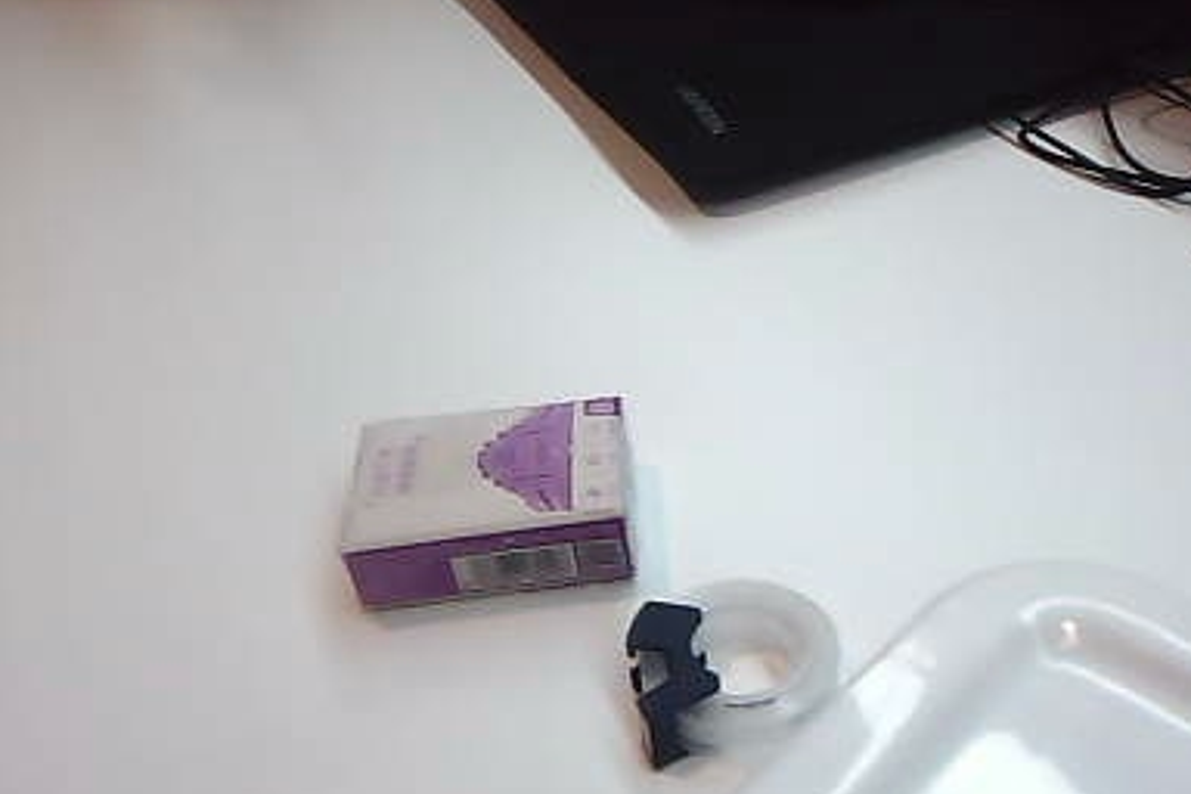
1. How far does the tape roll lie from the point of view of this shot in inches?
13.6 inches.
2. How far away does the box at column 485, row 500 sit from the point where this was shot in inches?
14.5 inches.
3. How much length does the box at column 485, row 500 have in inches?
2.9 inches.
